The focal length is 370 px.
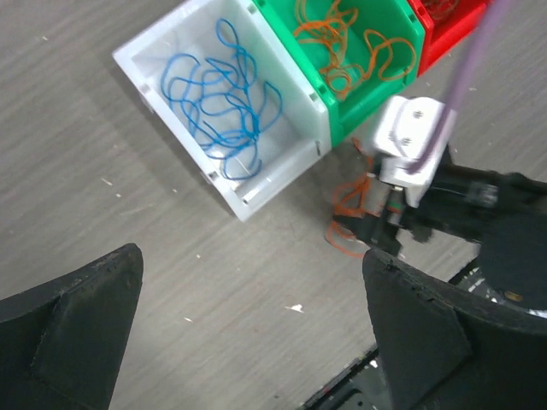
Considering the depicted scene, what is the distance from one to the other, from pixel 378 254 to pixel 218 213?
0.906ft

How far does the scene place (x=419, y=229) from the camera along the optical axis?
30.6 cm

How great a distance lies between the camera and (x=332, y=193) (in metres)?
0.420

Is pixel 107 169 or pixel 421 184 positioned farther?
pixel 107 169

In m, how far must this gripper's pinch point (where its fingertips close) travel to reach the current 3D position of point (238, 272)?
0.259

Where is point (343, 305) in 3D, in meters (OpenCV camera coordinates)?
(0.081, 0.117, 0.434)

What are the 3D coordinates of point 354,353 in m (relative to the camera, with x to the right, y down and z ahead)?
(0.096, 0.177, 0.443)

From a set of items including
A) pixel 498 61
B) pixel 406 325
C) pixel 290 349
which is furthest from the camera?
pixel 498 61

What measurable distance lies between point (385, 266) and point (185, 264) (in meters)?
0.297

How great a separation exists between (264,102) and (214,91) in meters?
0.052

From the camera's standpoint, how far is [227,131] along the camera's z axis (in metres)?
0.381

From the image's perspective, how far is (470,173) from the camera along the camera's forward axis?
29.0 centimetres

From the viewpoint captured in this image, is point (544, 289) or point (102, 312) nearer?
point (102, 312)

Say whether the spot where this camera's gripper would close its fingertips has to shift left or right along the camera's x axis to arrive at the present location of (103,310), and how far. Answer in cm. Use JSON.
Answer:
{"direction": "left", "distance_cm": 4.2}

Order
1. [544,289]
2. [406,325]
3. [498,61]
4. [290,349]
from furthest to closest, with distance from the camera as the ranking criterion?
1. [498,61]
2. [290,349]
3. [544,289]
4. [406,325]

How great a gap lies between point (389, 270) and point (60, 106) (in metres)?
0.351

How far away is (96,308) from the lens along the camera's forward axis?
0.340ft

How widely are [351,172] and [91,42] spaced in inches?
11.82

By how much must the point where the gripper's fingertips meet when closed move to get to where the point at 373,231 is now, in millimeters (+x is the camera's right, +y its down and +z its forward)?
(87, 2, 143)

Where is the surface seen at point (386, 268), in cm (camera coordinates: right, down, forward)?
(3.7, 2.1, 12.1)

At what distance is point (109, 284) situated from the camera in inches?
4.48

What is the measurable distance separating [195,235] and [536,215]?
0.953 feet

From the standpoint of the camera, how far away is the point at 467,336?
7.6 cm

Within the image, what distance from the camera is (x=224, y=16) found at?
0.328 m

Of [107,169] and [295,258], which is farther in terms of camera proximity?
[295,258]

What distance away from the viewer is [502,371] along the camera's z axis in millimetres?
66

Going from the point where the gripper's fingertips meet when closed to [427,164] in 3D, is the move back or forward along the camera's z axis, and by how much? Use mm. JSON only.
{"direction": "forward", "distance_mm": 86}
